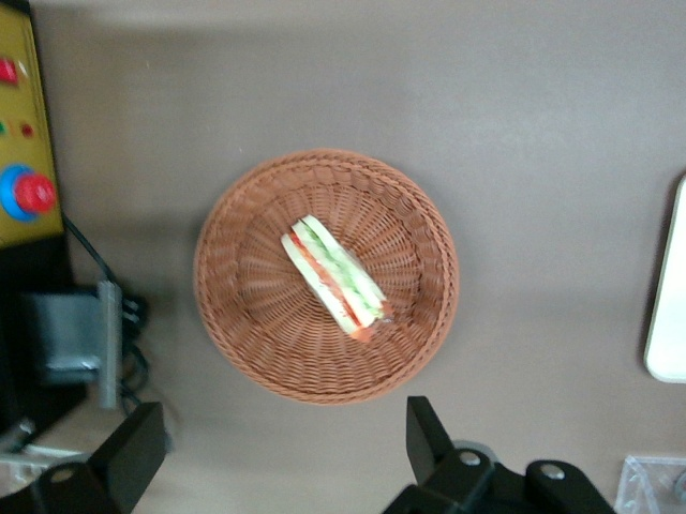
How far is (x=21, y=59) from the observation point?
0.437 meters

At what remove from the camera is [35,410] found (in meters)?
0.469

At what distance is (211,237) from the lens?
17.80 inches

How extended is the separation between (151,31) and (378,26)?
9.90 inches

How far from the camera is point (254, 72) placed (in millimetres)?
463

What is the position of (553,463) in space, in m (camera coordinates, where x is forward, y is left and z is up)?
(0.102, -0.051, -0.049)

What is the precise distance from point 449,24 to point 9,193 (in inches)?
19.17

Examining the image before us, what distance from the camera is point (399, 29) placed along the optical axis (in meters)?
0.446

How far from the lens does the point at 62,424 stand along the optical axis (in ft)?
1.911

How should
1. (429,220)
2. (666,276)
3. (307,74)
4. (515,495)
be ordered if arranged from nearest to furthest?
(515,495) < (429,220) < (307,74) < (666,276)

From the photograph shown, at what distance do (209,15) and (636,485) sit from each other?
79.9 centimetres

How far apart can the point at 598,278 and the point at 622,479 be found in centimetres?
29.0

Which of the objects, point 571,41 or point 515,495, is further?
point 571,41

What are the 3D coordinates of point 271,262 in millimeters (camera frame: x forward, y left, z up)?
(497, 89, 0)

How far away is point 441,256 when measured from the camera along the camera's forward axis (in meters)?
0.449

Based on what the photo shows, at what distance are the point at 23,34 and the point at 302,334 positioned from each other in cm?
44.4

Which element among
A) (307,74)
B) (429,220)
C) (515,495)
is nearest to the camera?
(515,495)

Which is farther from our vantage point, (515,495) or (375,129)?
(375,129)

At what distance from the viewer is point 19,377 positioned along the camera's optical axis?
1.473ft

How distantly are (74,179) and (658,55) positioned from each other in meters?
0.675

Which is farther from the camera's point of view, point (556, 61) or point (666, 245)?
point (666, 245)

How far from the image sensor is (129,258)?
0.521 m

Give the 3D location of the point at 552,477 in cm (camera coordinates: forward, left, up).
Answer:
(9.6, -4.8, -5.0)
